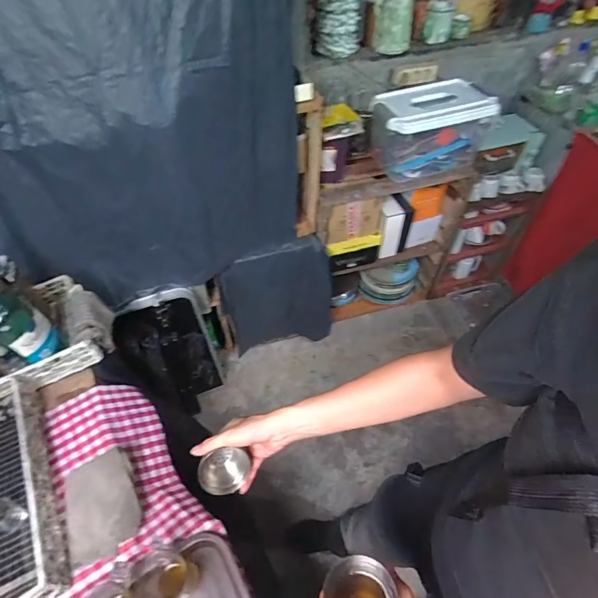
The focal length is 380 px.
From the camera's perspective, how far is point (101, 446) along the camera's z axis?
2.411 feet

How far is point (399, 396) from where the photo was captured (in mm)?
511

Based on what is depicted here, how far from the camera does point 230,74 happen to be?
33.11 inches

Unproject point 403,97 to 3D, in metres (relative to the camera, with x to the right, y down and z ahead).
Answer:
(0.339, -0.651, 1.216)

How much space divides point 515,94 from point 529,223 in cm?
49.2

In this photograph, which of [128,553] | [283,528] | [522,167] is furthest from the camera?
[522,167]

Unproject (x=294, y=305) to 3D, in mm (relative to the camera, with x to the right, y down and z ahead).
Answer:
(-20, 29, 1565)

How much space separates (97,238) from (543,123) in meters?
1.52

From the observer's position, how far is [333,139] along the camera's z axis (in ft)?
3.74

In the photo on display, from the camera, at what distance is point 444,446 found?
135.5 centimetres

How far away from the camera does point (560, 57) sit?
1.27 meters

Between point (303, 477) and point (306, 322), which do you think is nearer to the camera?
point (303, 477)

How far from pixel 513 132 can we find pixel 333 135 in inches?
27.24

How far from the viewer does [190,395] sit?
1421 millimetres

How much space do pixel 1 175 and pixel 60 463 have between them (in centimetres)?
62.9

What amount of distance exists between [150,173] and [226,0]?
40.5 centimetres

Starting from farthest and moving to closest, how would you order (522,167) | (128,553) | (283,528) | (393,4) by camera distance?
1. (522,167)
2. (283,528)
3. (393,4)
4. (128,553)

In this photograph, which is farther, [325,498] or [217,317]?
[217,317]

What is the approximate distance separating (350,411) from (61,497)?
1.870ft

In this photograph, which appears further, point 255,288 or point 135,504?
point 255,288

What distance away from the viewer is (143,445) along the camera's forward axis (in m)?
0.79

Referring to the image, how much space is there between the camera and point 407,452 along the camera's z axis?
136.7cm

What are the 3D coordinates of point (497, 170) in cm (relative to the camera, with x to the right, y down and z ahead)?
(74.6, -48.4, 141.4)
